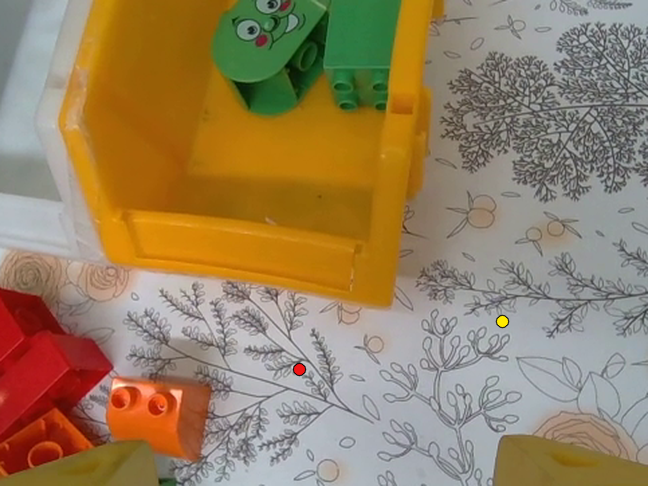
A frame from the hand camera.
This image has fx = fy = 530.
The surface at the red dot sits 22.3 centimeters from the camera.
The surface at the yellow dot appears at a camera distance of 21.3 centimeters.
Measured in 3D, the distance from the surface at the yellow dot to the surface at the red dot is 8.7 centimeters.
